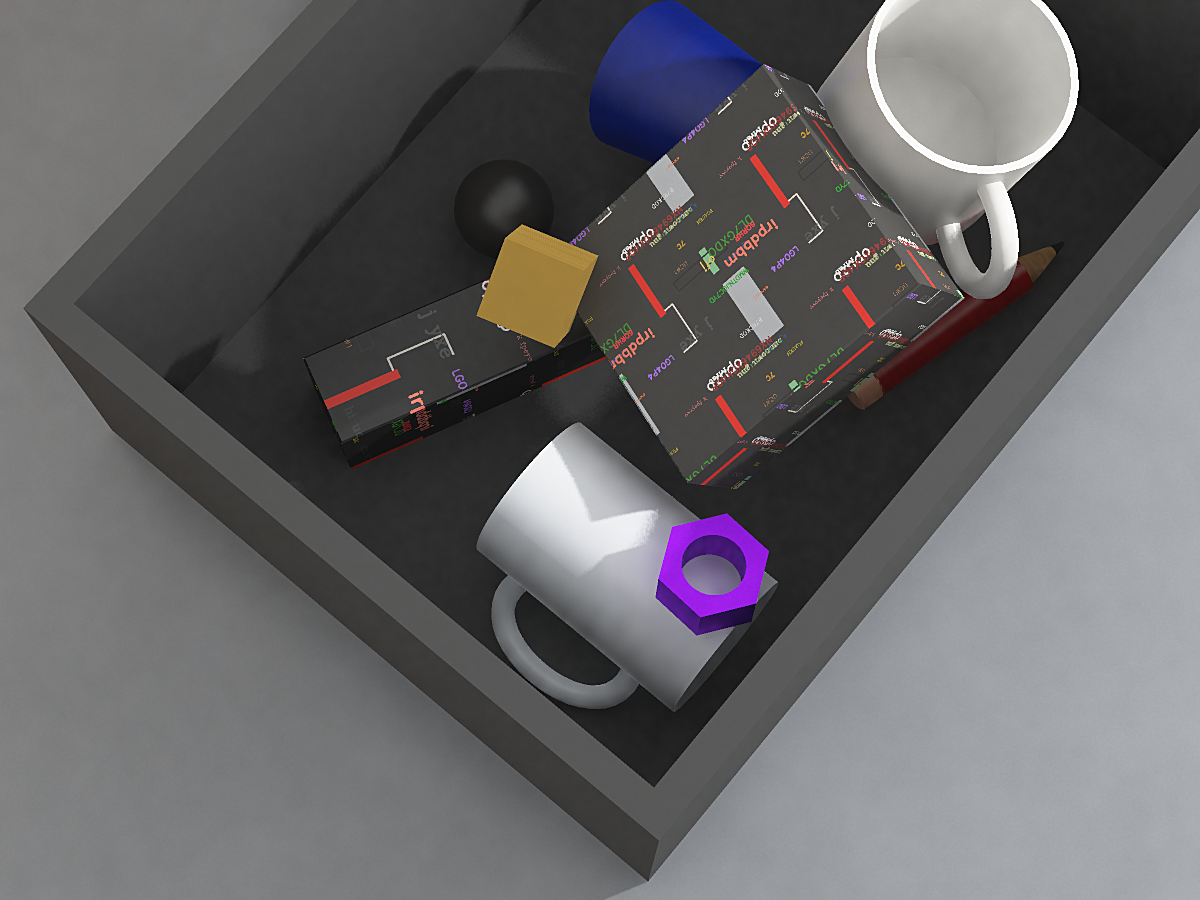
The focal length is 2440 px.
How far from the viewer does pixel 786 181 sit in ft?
3.034

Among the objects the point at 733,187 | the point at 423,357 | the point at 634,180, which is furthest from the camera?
the point at 634,180

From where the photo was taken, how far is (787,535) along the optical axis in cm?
103.9

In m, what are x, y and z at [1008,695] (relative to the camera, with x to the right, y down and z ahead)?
(0.171, 0.103, 1.025)

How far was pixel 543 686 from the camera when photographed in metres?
1.014

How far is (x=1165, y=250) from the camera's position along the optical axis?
107.3cm

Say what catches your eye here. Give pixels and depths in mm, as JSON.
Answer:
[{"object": "cube", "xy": [537, 285], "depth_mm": 938}, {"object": "marker", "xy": [952, 328], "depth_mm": 1046}]

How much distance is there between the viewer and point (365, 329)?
3.484 feet

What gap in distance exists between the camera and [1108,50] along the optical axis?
1.031 metres

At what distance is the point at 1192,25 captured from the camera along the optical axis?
968mm

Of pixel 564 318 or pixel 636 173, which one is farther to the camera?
pixel 636 173

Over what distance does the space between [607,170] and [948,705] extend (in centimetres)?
27.7

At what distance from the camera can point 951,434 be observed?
0.878 meters

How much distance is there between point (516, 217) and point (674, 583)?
191 millimetres

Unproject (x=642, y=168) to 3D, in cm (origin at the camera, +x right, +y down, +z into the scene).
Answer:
(1.9, -12.5, 108.1)

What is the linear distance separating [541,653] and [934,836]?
180 mm

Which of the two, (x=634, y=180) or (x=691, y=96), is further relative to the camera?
(x=634, y=180)

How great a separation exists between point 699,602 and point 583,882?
0.149 metres
